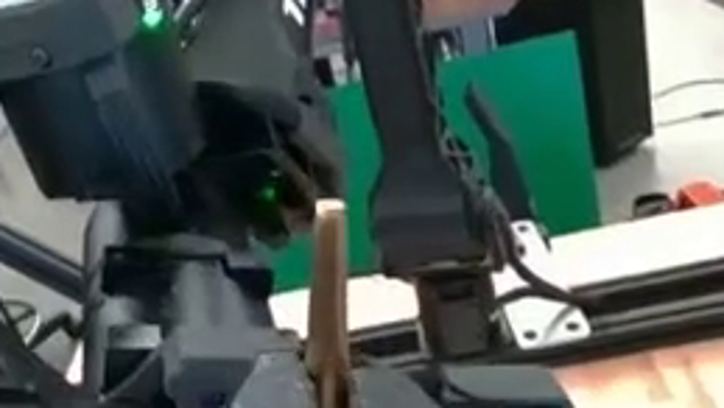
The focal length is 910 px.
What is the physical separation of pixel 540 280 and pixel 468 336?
0.08m

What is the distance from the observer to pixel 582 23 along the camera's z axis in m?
2.53

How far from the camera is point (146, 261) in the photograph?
0.854 feet

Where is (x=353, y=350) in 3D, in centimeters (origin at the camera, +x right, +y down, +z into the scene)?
(-0.8, 11.3, 69.5)

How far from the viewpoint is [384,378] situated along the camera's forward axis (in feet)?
0.33

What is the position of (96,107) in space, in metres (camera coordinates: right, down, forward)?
(-0.074, -0.027, 0.248)

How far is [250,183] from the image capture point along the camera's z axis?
0.29 m

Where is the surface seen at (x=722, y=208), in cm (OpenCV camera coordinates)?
(29.4, 0.5, 78.3)

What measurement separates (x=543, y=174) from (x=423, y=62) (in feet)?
4.33

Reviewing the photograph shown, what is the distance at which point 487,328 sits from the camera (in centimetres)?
64.8

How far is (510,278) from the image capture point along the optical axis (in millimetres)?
701

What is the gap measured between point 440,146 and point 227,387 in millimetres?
391

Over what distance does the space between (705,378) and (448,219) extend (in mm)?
195

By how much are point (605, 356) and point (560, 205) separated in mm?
1245

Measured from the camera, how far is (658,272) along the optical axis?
69.2 centimetres

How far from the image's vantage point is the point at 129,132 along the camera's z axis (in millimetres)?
254

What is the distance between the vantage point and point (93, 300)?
0.25 meters
